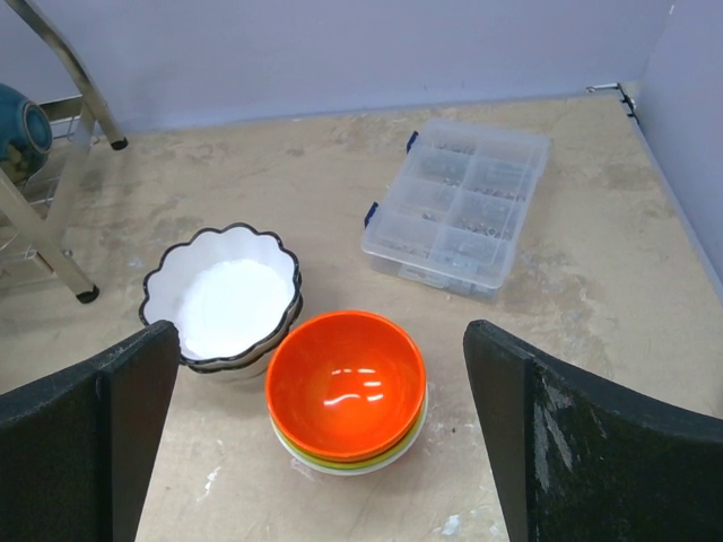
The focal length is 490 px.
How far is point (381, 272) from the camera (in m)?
0.491
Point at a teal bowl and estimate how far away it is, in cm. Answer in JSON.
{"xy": [6, 119], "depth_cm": 53.0}
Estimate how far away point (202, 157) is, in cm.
64.2
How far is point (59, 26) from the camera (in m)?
0.613
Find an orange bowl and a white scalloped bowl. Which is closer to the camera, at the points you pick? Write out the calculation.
Orange bowl: at (346, 384), depth ≈ 37.5 cm
White scalloped bowl: at (223, 287), depth ≈ 46.7 cm
Comparison: 37.5 < 46.7
Closer: orange bowl
